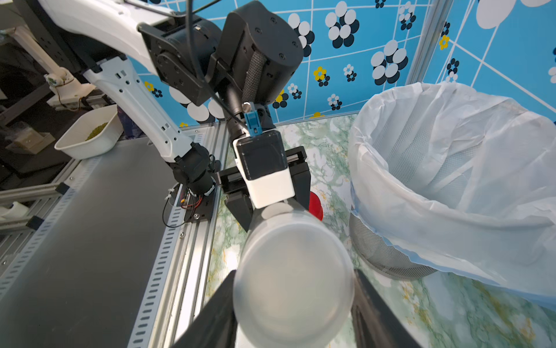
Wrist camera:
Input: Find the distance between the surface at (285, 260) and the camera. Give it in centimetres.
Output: 8.3
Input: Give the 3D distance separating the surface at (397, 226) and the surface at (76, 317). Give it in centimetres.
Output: 61.4
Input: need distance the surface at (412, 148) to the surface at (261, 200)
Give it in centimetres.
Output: 34.3
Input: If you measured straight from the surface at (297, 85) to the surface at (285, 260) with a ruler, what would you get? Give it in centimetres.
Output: 68.6
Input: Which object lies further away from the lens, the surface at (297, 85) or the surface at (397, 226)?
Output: surface at (297, 85)
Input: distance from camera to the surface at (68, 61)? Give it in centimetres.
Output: 28.8
